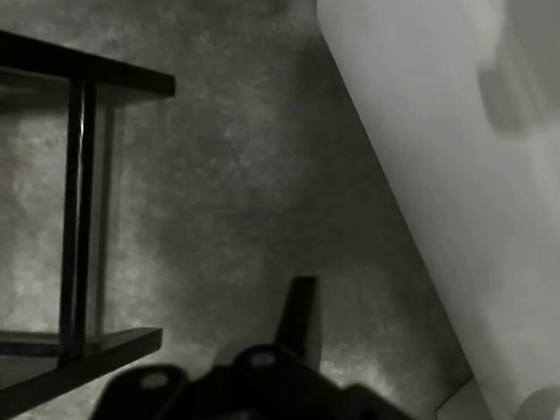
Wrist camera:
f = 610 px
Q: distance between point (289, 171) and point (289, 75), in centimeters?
15.7

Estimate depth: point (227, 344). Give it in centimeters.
105.2

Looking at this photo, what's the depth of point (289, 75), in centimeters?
101.9

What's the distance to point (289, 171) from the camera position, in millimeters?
1026

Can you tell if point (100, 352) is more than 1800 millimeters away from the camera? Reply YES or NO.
NO.

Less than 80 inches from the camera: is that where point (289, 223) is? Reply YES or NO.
YES.

